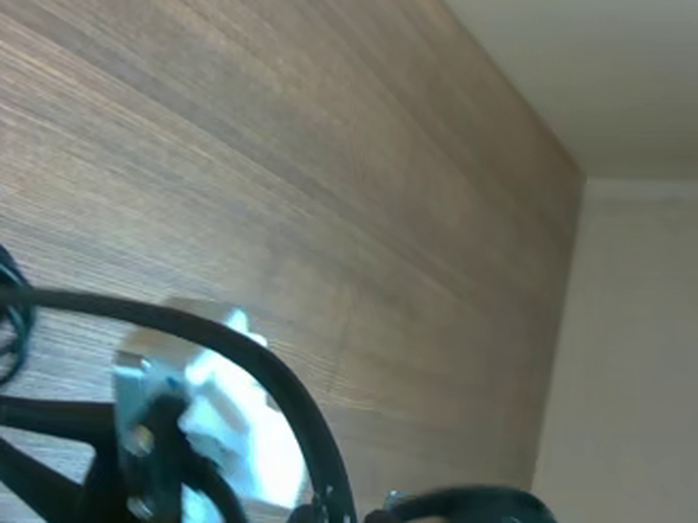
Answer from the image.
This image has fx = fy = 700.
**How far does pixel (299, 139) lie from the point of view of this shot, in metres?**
around 0.519 m

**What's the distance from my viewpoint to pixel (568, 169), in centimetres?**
around 93.9 cm

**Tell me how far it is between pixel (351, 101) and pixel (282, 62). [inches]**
around 3.2 in

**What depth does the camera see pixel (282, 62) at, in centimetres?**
around 50.1 cm

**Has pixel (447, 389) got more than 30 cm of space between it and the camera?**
yes

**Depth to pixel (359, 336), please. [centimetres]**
around 59.3 cm

